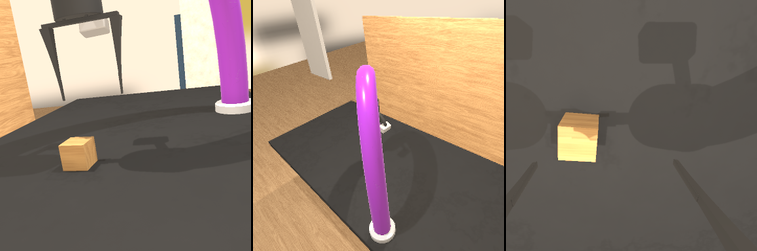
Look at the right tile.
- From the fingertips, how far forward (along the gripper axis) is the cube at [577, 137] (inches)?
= 2.4
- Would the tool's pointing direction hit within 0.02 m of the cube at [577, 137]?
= no
